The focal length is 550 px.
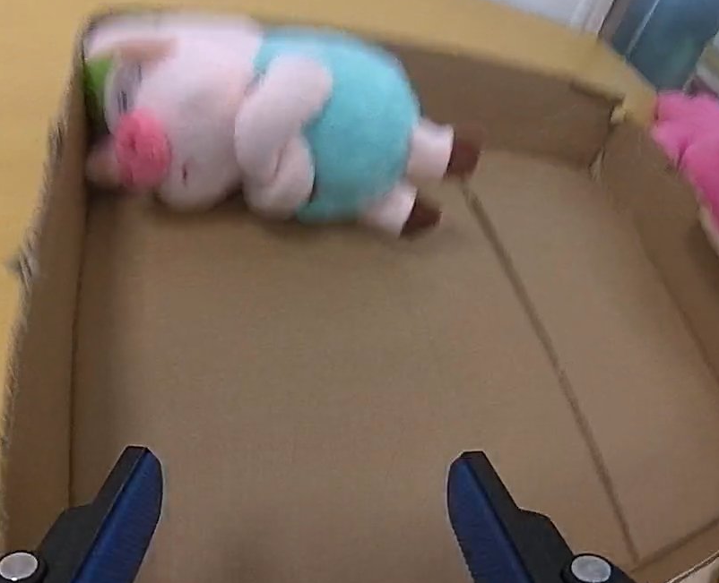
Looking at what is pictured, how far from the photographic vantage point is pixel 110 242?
25.4 centimetres

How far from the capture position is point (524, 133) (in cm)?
44.5

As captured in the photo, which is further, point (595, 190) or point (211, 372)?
point (595, 190)

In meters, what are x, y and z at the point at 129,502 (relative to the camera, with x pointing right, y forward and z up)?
(-0.042, 0.090, -0.039)

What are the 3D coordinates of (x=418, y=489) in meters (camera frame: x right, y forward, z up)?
(0.026, 0.226, -0.085)

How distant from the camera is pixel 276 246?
0.945 ft

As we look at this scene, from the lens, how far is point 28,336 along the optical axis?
136 millimetres

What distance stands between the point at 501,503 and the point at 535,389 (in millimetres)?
206

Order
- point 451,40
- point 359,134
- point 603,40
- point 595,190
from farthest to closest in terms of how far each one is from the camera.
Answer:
point 603,40
point 451,40
point 595,190
point 359,134

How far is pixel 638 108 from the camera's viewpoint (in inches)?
28.00

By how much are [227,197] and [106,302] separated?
3.82 inches

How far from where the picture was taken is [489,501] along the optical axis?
9.2 centimetres

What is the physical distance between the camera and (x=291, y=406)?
0.763 ft

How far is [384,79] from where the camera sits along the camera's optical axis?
26.1cm

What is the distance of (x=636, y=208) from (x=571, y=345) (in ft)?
0.64

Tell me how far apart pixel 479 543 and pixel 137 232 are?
0.23 meters

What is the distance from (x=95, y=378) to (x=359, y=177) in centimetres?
16.1

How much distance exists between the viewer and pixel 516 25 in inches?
30.26

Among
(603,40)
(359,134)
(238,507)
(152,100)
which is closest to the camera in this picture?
(238,507)

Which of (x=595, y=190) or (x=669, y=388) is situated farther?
(x=595, y=190)

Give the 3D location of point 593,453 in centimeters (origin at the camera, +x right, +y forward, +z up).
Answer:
(12.7, 27.0, -8.5)

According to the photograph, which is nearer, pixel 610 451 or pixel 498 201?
pixel 610 451

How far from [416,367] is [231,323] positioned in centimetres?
9.1
